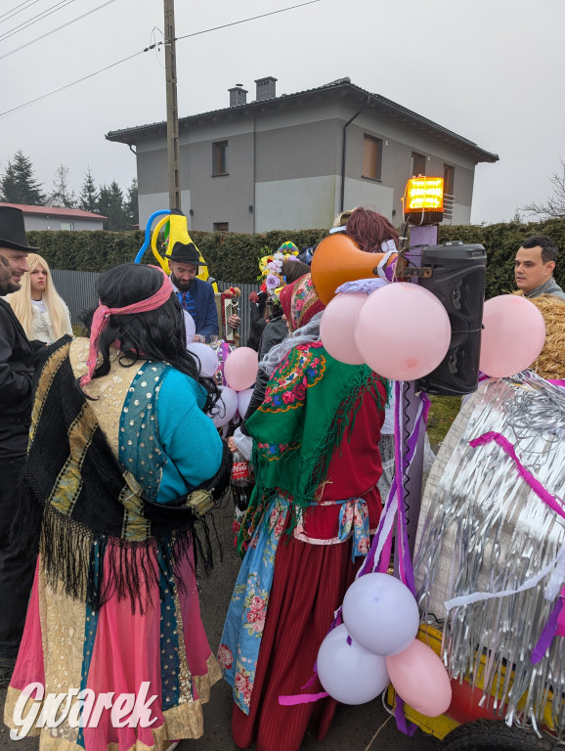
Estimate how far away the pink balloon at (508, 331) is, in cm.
165.3
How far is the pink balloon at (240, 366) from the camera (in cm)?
281.8
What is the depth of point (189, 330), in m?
3.078
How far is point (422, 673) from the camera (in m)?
1.436
